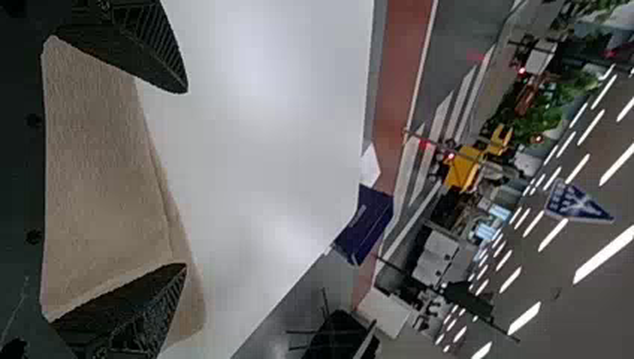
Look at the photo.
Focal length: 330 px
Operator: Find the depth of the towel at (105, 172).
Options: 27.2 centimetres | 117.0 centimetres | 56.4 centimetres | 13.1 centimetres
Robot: 27.2 centimetres
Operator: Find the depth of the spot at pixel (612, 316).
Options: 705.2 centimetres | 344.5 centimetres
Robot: 344.5 centimetres
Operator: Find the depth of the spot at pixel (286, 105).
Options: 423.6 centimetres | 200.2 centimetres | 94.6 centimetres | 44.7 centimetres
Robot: 44.7 centimetres
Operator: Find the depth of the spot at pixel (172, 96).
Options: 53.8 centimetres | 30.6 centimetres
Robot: 30.6 centimetres
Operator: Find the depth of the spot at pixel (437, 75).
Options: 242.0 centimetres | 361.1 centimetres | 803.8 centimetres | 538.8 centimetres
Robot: 361.1 centimetres
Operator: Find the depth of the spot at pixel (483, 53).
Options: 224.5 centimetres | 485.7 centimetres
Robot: 485.7 centimetres
